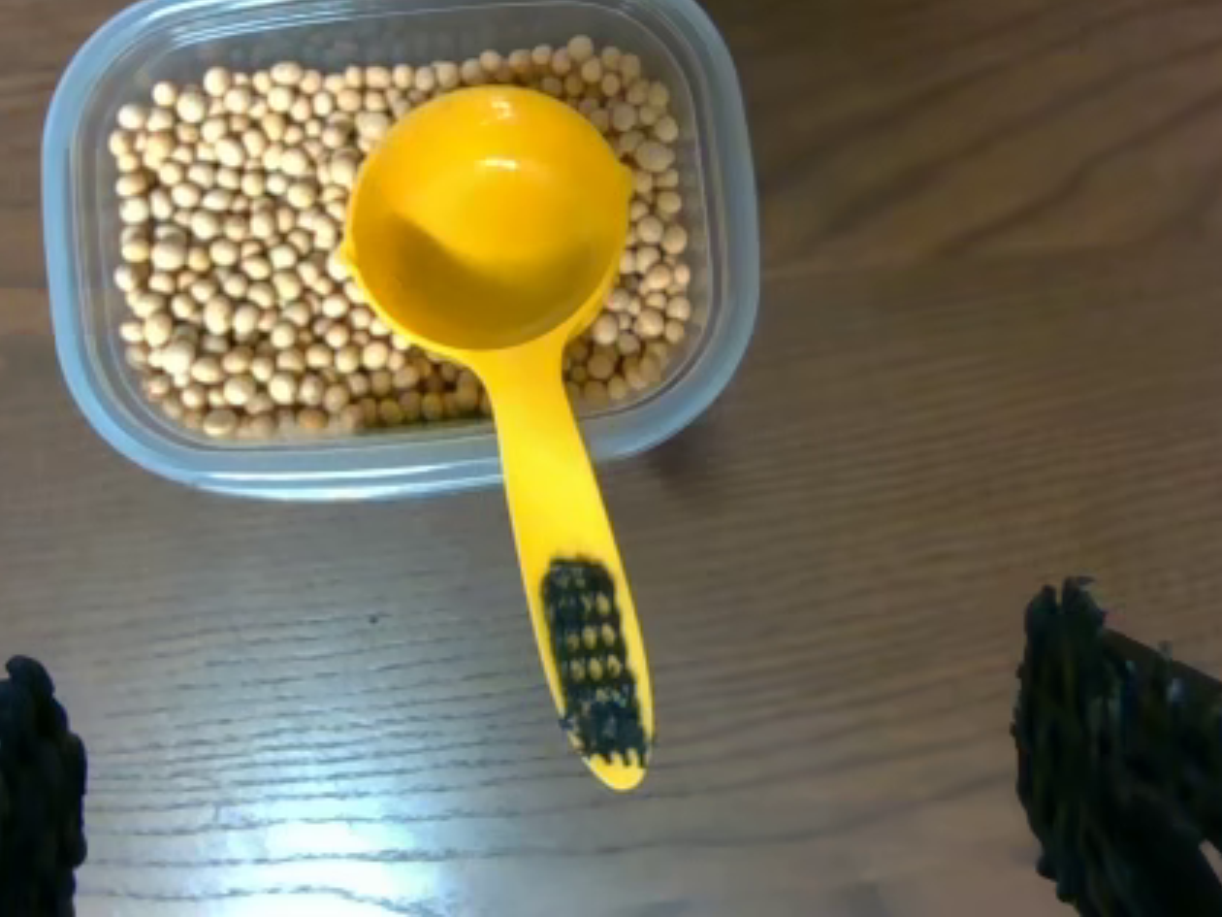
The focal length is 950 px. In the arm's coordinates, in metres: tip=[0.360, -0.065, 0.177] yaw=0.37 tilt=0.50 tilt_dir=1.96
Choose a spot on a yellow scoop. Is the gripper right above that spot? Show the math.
Yellow scoop: pixel (475, 216)
Spot straight below the gripper: (517, 586)
Gap right in the image ≈ -0.011 m
Gap up in the image ≈ 0.085 m
Image right, in the arm's axes = (cos(yaw), sin(yaw)) = (cos(0.37), sin(0.37)) = (0.932, 0.362)
Image up, in the arm's axes = (-sin(yaw), cos(yaw)) = (-0.362, 0.932)
Move = gap right × image right + gap up × image up = -0.011 × (0.932, 0.362) + 0.085 × (-0.362, 0.932) = (-0.041, 0.075) m
Goal = tip + move = (0.360, -0.065) + (-0.041, 0.075) = (0.319, 0.010) m
Distance to move = √((-0.041)² + 0.075²) = 0.085 m
Lined up (within 0.02 m)? 0.085 ≥ 0.02, so no
